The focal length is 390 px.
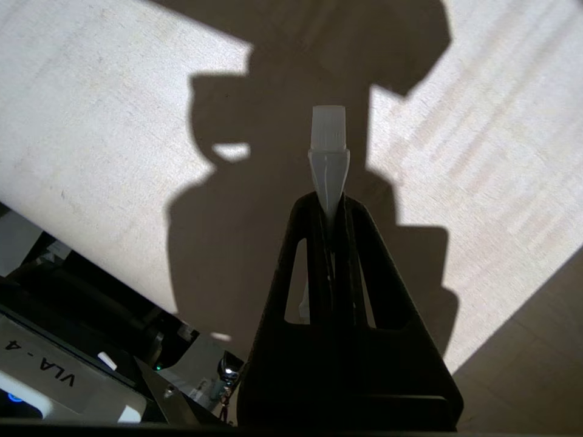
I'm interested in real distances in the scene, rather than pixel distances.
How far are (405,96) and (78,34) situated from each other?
12.1 centimetres

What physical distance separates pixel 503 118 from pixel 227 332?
14.5 cm

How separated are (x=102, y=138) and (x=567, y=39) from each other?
0.179 m

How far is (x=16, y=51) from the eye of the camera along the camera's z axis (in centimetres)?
14.0

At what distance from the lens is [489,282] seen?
171 millimetres

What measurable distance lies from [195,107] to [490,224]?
0.128m

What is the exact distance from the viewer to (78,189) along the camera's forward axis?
15.4 centimetres

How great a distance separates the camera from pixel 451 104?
5.90 inches

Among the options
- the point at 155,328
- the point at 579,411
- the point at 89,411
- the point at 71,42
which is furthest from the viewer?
the point at 579,411

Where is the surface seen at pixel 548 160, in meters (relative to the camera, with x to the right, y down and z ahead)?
(0.104, -0.024, 0.157)

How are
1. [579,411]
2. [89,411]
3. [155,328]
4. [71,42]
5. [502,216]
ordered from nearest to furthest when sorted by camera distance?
[71,42]
[502,216]
[89,411]
[155,328]
[579,411]

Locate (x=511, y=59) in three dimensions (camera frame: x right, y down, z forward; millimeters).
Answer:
(83, -60, 146)

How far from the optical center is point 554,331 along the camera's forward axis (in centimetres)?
102.6

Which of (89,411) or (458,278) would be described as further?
(89,411)

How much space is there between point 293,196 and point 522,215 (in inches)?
3.81

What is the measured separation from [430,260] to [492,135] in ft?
0.184

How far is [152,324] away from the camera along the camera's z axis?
0.494 m

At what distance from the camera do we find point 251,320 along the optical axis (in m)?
0.172

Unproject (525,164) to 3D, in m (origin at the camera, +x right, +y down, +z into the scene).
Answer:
(0.094, -0.022, 0.157)

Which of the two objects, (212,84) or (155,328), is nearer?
(212,84)

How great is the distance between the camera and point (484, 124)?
152 mm

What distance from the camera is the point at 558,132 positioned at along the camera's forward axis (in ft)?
0.506
